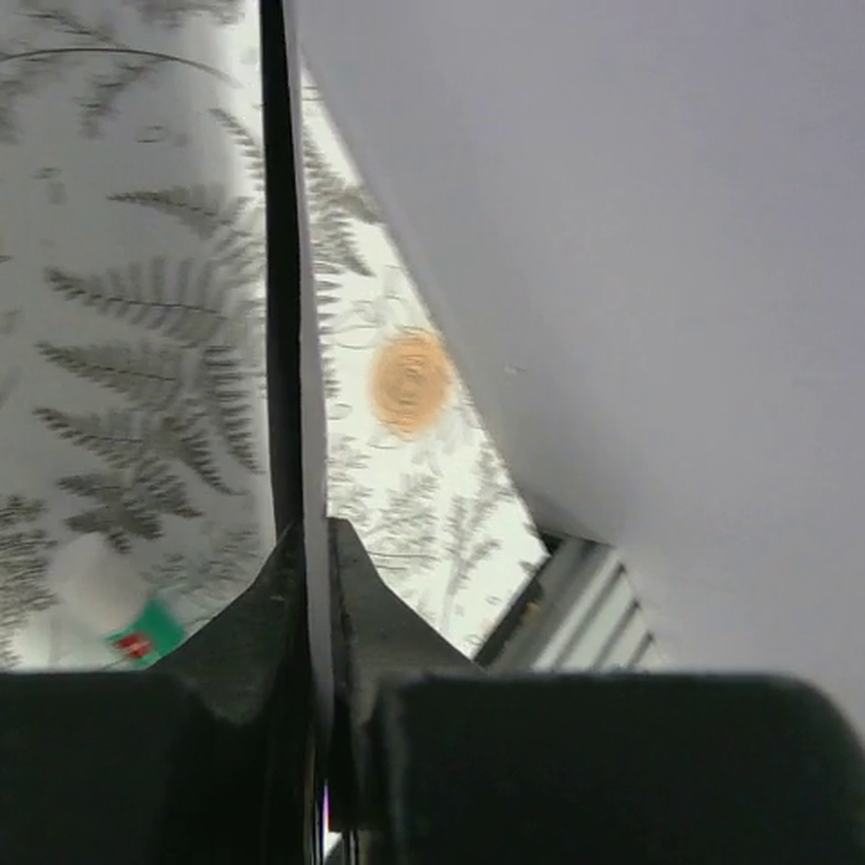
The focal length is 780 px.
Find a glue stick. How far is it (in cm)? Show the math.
Pixel: (107, 595)
Opposite edges: (85, 625), (139, 580)
Apparent span = √((139 − 85)² + (625 − 580)²) = 70 px
Physical span ≈ 2.0 cm
Distance = focal length × physical span ÷ apparent span = 780 × 2.0 ÷ 70 = 22.3 cm
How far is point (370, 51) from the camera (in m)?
0.26
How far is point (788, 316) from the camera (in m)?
0.25
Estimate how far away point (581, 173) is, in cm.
25.7
